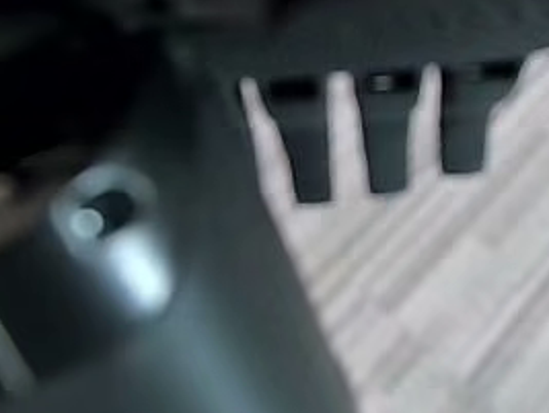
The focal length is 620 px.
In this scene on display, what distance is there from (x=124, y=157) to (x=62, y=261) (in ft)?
0.033

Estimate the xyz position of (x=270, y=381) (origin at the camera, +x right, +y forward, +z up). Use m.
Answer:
(0.000, 0.074, -0.019)

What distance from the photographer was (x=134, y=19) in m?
0.062

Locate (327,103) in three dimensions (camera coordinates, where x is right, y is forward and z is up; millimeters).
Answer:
(10, 111, 19)

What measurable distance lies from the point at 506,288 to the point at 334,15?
2.017ft

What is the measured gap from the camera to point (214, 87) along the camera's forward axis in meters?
0.074

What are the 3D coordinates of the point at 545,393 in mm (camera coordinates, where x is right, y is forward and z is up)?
(260, 591, -180)

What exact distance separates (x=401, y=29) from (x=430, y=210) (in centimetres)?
61.0

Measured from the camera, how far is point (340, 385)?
90mm

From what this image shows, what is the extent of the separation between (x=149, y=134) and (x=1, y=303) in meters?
0.018

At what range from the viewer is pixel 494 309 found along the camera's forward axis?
619mm

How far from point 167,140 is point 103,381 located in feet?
0.074

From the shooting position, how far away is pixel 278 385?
76 millimetres

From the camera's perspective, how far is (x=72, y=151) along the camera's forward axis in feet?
0.197

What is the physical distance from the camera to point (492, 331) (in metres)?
0.614

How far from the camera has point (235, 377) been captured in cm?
7.0

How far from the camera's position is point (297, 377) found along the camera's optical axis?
3.11 inches
